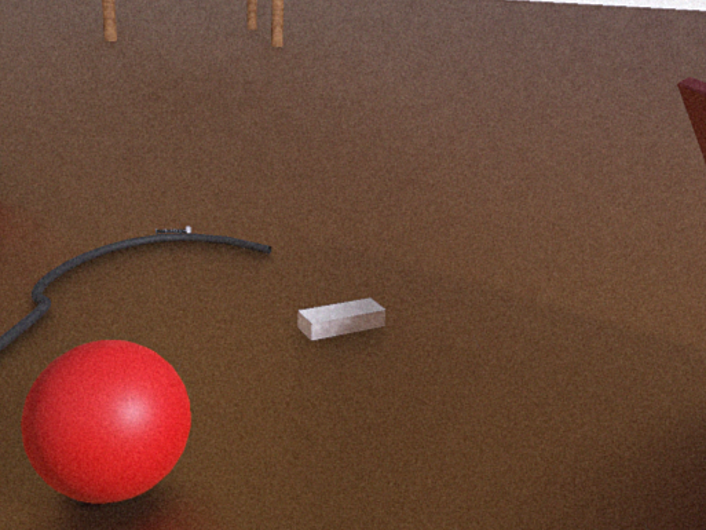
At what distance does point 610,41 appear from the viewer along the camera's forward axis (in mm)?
2615

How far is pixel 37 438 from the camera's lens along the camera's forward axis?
0.30m

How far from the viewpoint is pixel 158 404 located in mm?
313

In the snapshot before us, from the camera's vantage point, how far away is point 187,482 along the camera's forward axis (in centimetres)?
34.9

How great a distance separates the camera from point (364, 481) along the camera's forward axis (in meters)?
0.35

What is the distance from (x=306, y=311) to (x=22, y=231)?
0.27 m

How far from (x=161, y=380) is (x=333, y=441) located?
3.97 inches

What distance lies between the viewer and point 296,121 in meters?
1.09

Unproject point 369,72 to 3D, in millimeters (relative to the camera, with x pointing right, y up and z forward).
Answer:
(33, 388, 1584)

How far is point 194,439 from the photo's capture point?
0.38 metres

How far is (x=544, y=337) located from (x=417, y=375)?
0.336ft

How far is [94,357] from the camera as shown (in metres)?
0.31

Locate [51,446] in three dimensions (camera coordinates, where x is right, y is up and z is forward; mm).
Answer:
(-114, -69, 301)

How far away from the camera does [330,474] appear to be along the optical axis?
35.9cm

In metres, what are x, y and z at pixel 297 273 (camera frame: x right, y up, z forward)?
(-0.040, -0.006, 0.580)
